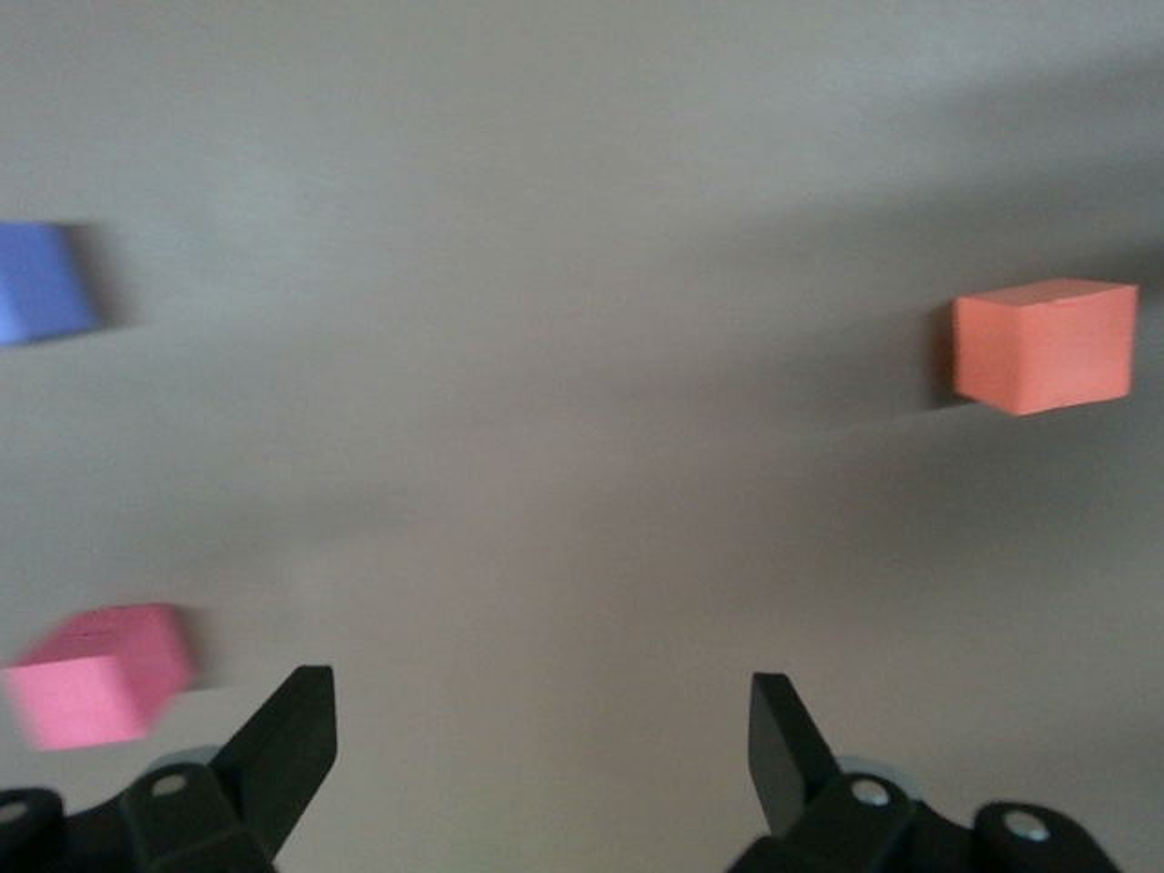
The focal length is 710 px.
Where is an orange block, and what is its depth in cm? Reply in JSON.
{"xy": [1046, 344], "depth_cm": 37.2}
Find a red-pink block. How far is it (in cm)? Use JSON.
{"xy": [100, 675], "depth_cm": 40.4}
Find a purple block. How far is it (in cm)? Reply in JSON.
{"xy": [46, 280], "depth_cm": 37.3}
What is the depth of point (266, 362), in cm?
41.5
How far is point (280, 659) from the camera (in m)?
0.472
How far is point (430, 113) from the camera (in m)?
0.379
